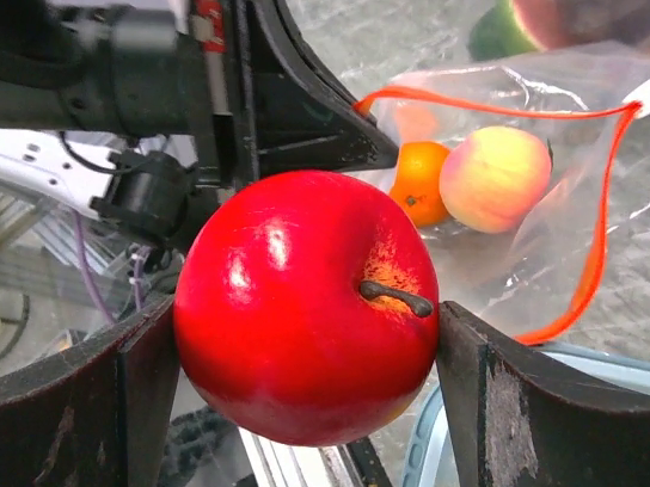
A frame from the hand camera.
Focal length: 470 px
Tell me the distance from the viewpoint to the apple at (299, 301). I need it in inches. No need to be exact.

I'd say 4 inches.

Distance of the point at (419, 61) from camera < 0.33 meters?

No

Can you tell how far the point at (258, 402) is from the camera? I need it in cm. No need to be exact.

Maybe 11 centimeters.

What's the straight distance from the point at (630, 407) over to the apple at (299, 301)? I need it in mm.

I'd say 69 millimeters.

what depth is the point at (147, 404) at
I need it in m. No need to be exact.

It's roughly 0.10 meters from the lens.

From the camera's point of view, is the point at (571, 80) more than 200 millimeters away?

Yes

